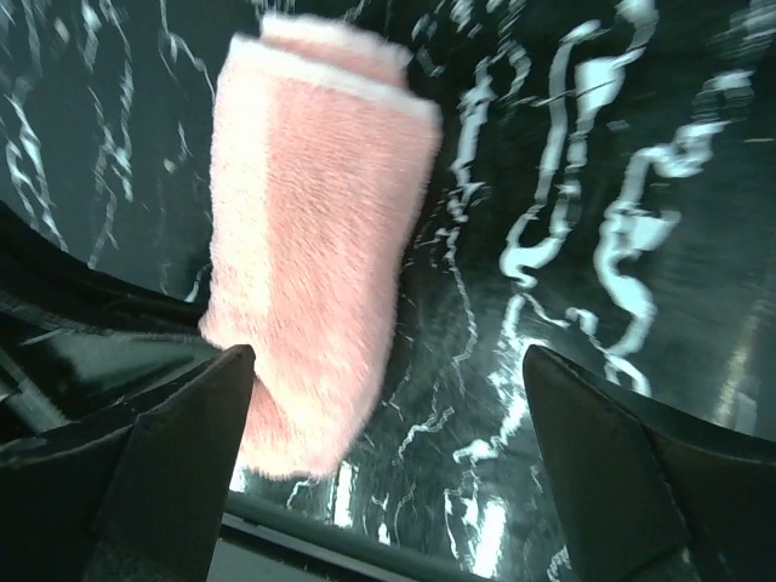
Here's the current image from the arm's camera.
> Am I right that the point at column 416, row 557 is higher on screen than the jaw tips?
No.
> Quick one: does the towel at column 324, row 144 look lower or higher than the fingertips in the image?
The towel at column 324, row 144 is higher in the image.
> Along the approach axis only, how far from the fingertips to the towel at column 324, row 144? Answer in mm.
Looks like 66 millimetres.
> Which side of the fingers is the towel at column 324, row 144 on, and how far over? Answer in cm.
Should be 2 centimetres to the left.
